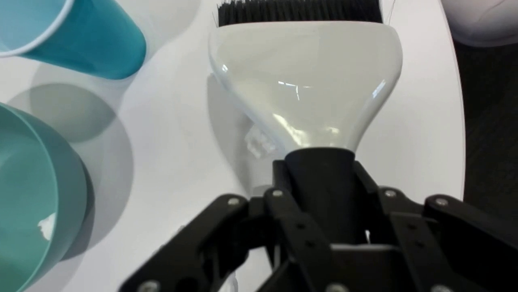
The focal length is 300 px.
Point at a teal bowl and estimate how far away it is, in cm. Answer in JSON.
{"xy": [69, 183], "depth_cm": 24.1}
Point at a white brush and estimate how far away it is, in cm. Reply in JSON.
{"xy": [311, 73], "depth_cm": 16.1}
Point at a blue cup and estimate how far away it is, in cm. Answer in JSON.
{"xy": [97, 37], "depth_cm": 21.6}
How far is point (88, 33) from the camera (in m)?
0.205
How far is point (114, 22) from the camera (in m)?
0.226
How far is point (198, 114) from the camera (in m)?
0.292
